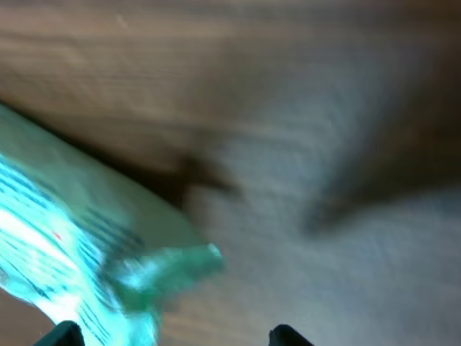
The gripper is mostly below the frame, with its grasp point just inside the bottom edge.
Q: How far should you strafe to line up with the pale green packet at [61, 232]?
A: 3 cm to the left.
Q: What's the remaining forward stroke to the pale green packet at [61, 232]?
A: Estimated 2 cm.
